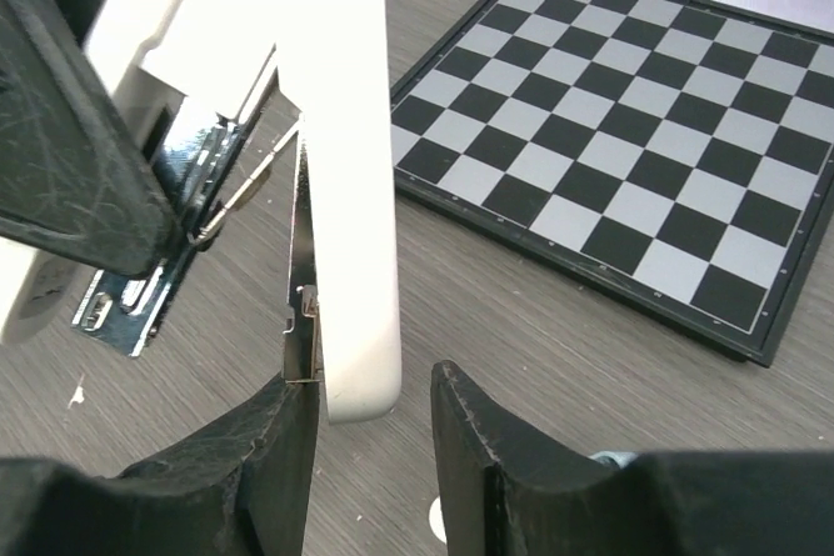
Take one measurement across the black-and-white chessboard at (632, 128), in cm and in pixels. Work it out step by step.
Physical span ≈ 31.1 cm
Opposite edges: (434, 48), (831, 210)
Apparent span = √((831 − 434)² + (210 − 48)²) = 429 px
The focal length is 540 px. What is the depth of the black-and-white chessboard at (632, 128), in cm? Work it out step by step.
Distance = focal length × physical span ÷ apparent span = 540 × 31.1 ÷ 429 = 39.1 cm
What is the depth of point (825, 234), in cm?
35.8
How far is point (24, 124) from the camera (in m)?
0.08
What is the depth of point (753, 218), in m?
0.35
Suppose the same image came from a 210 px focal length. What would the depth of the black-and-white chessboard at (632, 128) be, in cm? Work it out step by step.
Distance = focal length × physical span ÷ apparent span = 210 × 31.1 ÷ 429 = 15.2 cm
